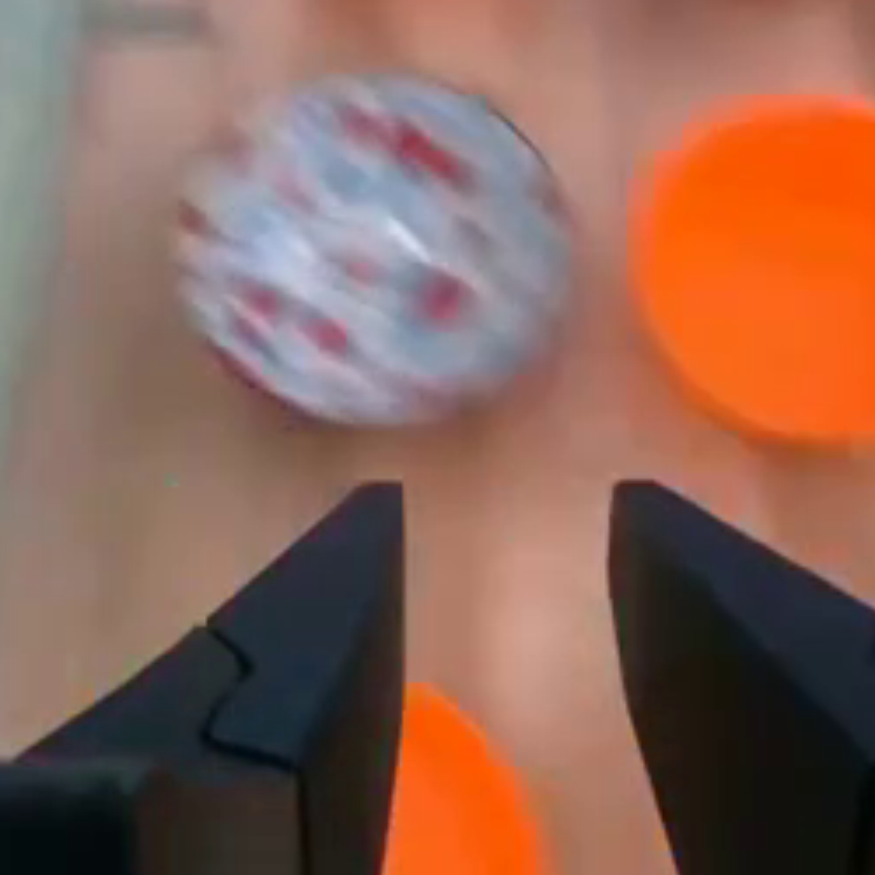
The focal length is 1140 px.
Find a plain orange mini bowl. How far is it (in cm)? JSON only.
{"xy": [817, 239], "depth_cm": 39.8}
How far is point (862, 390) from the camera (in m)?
0.374
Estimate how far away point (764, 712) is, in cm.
7.1
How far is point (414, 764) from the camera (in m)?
0.340
